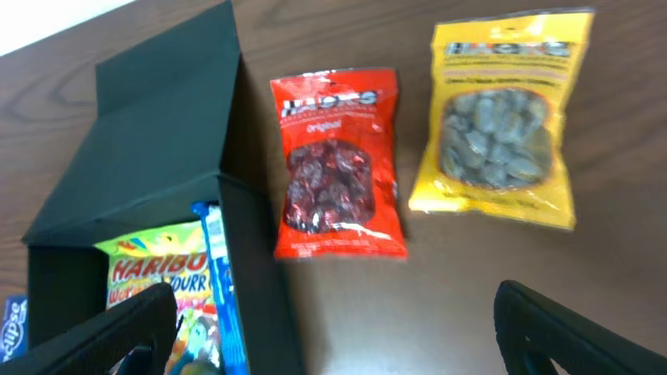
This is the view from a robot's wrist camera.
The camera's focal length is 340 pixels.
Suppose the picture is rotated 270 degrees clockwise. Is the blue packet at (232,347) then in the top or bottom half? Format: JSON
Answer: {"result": "bottom"}
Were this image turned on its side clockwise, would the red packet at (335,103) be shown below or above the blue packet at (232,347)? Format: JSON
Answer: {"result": "below"}
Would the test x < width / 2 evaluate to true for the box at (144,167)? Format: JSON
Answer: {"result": "yes"}
